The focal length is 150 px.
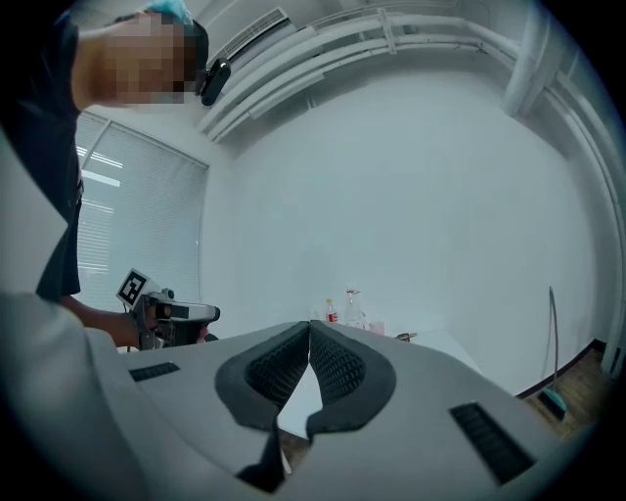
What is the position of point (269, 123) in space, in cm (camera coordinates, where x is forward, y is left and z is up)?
(138.3, 50.0, 145.0)

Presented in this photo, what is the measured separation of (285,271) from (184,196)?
116.0 centimetres

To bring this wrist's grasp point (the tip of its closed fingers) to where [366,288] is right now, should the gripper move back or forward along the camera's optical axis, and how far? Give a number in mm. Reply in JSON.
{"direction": "forward", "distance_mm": 657}

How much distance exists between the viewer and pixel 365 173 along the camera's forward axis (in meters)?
0.835

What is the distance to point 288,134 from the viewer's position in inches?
47.23

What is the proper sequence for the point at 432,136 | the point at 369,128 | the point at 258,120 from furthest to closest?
the point at 258,120, the point at 369,128, the point at 432,136

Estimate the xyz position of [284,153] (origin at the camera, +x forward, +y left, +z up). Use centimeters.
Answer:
(117.9, 25.4, 85.4)

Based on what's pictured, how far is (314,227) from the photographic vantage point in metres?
0.948

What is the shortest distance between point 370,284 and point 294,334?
2.469ft

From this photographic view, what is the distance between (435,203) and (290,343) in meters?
0.922

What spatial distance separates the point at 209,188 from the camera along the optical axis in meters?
1.278

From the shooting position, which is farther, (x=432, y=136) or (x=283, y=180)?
(x=283, y=180)

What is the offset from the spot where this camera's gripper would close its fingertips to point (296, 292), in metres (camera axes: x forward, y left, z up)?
(0.843, 0.096, -0.234)

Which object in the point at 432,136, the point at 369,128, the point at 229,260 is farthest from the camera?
the point at 229,260

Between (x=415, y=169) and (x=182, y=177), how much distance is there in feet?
6.079

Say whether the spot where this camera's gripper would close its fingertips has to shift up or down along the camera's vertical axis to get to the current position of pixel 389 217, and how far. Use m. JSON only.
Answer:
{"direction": "up", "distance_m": 0.222}

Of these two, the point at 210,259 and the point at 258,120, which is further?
the point at 258,120

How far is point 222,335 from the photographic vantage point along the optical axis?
1.171m

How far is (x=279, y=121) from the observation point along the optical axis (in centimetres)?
130.7

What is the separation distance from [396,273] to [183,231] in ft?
5.233

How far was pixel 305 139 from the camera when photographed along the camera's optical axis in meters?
1.089

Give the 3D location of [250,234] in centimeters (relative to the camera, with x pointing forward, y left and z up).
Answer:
(122.2, 53.3, 12.3)

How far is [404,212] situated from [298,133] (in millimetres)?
1131

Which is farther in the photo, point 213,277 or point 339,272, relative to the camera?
point 213,277

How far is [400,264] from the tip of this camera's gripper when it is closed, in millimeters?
750

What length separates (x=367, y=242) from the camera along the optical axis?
0.791 meters

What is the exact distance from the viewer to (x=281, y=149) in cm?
120.7
